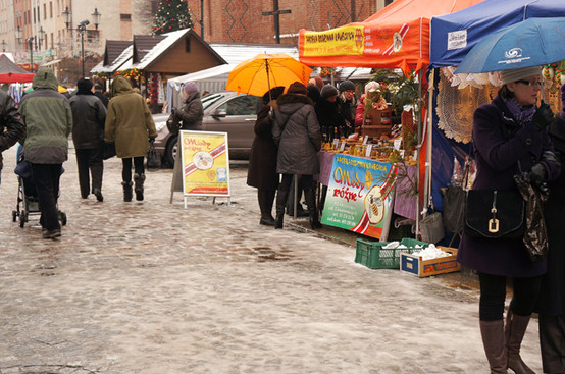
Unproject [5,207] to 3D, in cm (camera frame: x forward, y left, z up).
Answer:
(1378, 447, -33)

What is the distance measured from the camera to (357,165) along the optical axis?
10584 millimetres

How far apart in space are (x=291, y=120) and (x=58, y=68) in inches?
2705

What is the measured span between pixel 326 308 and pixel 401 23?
3.34 metres

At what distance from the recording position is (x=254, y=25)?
46.9 metres

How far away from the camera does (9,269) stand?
28.8 feet

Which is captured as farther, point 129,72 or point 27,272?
point 129,72

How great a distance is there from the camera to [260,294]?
756cm

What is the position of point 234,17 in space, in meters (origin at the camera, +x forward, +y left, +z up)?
(46.79, 2.66, 9.32)

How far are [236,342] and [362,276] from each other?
262 centimetres

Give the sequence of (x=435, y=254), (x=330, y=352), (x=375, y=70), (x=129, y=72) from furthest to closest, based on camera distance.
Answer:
(x=129, y=72) → (x=375, y=70) → (x=435, y=254) → (x=330, y=352)

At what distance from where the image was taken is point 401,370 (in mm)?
5348

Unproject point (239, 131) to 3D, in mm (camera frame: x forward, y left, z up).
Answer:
(20367, 1039, 1321)

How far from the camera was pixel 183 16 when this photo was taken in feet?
144

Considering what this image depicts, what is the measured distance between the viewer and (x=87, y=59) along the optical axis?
71.4 meters

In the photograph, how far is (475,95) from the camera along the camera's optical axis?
29.2 ft

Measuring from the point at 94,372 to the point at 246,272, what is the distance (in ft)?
10.7

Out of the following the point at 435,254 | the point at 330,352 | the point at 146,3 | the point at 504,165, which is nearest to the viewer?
the point at 504,165

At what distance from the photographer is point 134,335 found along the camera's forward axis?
6209 mm

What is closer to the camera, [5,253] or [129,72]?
[5,253]

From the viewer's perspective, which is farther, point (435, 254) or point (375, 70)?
point (375, 70)

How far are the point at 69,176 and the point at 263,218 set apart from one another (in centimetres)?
811

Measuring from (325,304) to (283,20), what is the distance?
123ft
